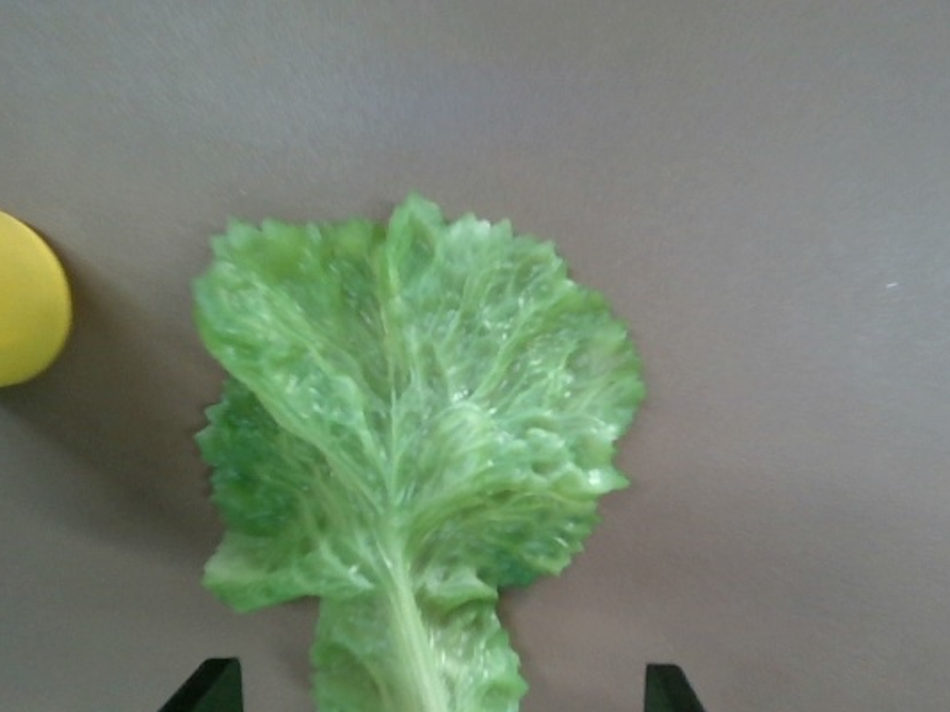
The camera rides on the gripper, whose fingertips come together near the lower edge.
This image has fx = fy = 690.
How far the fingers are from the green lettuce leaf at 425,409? Approximately 7 centimetres.
